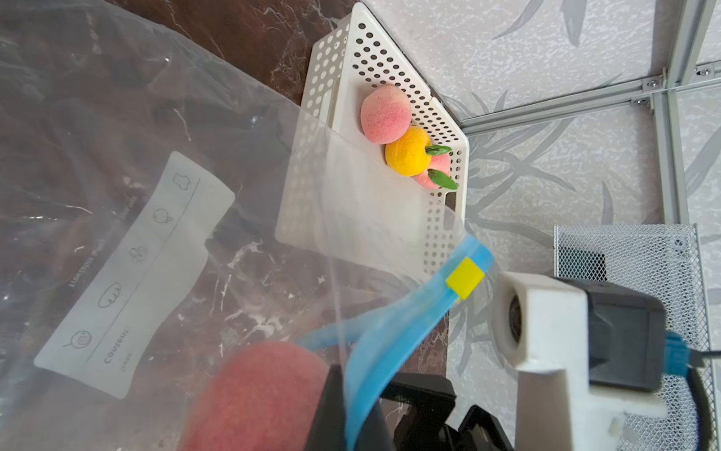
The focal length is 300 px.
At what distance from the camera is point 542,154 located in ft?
2.326

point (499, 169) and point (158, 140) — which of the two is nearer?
point (158, 140)

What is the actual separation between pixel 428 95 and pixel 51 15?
0.402 meters

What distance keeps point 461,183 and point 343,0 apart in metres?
0.335

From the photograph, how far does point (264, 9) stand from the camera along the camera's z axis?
0.314 metres

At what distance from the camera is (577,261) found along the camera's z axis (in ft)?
1.819

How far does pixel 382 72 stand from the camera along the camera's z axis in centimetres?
40.5

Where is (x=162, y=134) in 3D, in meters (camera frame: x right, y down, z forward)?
(-0.164, -0.071, 0.240)

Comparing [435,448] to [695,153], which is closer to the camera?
[435,448]

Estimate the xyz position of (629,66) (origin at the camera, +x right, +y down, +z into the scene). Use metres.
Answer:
(0.511, -0.284, 0.579)

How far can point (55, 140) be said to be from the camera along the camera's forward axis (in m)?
0.190

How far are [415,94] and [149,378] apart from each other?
439 millimetres

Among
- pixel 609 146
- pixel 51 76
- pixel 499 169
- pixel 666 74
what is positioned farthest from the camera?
pixel 499 169

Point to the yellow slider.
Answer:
(464, 278)

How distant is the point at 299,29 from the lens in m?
0.352

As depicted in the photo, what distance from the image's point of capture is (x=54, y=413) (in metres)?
0.198

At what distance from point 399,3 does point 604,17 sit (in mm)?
333

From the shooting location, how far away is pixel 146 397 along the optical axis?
0.783 ft
